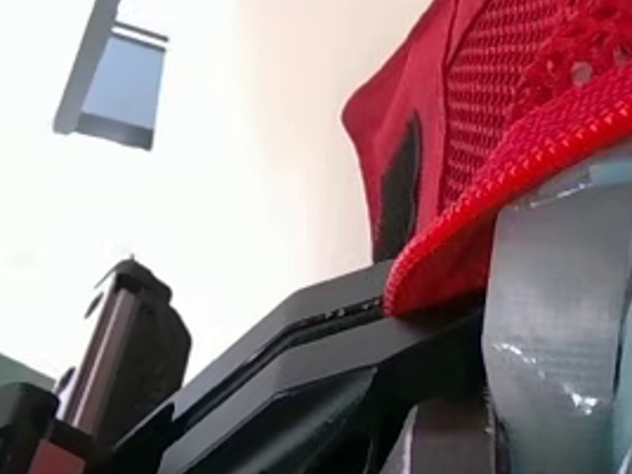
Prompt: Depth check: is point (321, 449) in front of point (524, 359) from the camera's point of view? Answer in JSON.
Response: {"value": false}

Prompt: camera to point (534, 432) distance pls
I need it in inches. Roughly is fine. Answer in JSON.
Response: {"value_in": 3}

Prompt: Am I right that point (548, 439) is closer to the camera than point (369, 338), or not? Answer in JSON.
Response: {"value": true}

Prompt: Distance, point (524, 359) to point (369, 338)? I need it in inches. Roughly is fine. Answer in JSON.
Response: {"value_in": 1}

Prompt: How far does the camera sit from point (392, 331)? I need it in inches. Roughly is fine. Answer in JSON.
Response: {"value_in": 4}

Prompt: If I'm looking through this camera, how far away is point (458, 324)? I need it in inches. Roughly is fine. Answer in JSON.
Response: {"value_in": 4}

